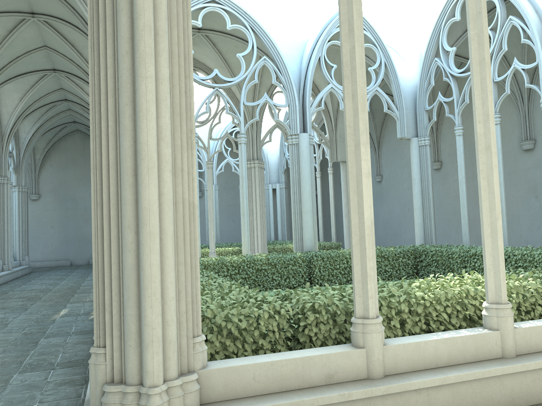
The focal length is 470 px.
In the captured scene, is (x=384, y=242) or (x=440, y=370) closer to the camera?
(x=440, y=370)

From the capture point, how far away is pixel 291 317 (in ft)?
13.7

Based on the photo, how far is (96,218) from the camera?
310 centimetres

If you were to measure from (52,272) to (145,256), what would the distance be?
21093mm

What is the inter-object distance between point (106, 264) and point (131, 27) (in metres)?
1.56

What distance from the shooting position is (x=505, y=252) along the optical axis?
31.7 feet

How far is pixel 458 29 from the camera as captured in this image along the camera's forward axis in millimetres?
13391

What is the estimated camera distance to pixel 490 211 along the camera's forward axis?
4.08m

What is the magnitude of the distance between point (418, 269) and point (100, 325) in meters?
10.9

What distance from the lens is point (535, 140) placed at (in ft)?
49.4

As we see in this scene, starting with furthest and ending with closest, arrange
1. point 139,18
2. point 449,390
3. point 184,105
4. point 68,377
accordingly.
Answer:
point 68,377
point 449,390
point 184,105
point 139,18

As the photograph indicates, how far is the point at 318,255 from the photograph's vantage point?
37.9 feet

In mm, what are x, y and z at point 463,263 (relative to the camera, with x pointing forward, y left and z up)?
(10821, -4448, -1385)

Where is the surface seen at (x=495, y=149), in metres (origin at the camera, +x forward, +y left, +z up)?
(4.10, -1.96, 0.46)

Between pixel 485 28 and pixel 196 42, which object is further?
pixel 196 42

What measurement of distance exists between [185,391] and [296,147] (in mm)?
10067

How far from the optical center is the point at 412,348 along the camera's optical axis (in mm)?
3703

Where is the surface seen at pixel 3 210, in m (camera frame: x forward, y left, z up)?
(18.54, 10.55, -0.28)

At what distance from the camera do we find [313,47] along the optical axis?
43.2 feet

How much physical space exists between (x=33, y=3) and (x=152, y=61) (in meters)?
11.7

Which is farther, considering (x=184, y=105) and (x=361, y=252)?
(x=361, y=252)

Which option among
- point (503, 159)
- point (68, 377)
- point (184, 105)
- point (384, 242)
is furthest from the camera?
point (384, 242)

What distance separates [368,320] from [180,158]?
6.10 feet
